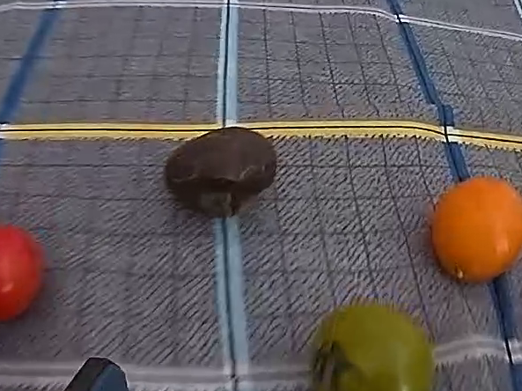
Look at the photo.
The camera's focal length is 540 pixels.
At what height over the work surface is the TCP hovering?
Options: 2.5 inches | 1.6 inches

1.6 inches

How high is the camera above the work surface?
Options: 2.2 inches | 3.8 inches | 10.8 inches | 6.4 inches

6.4 inches

